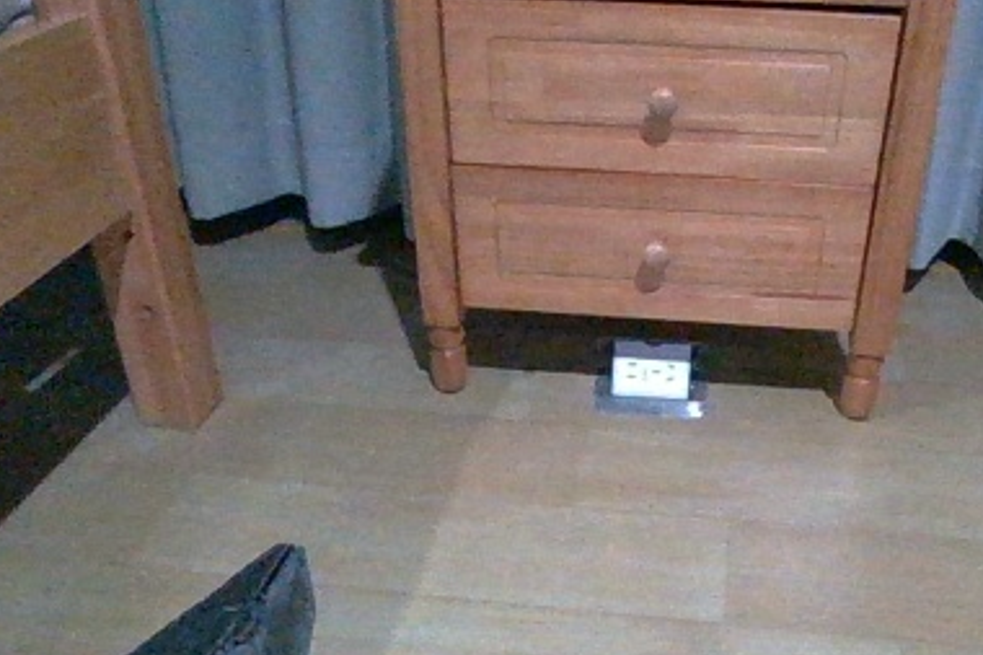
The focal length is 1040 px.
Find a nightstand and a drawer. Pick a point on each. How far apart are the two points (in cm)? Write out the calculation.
Nightstand: at (673, 55), depth ~ 84.8 cm
Drawer: at (560, 86), depth ~ 86.9 cm
Offset in the image plane ~ 9.7 cm
Depth offset = 86.9 - 84.8 = 2.1 cm
Straight-line distance = sqrt(offset in the image plane**2 + depth offset**2) = sqrt(9.7**2 + 2.1**2) = 9.9 cm
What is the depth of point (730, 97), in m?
0.859
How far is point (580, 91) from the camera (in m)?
0.870
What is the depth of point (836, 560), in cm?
87.1
